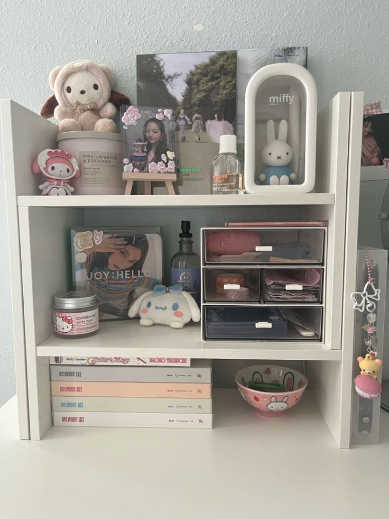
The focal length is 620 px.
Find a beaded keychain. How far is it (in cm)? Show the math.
Location: (370, 358)
Endpoints: (367, 250), (369, 398)
Size in pixels = √((369 - 367)² + (398 - 250)²) = 148 px
True size ≈ 17.9 cm
Depth = focal length × true size / size in pixels = 620 × 17.9 / 148 = 75.0 cm
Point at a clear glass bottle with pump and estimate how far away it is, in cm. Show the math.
Location: (186, 264)
Endpoints: (182, 222), (198, 306)
Size in pixels = √((198 - 182)² + (306 - 222)²) = 86 px
True size ≈ 12.4 cm
Depth = focal length × true size / size in pixels = 620 × 12.4 / 86 = 89.4 cm
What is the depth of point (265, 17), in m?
0.90
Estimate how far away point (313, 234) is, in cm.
79.1
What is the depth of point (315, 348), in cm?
76.2
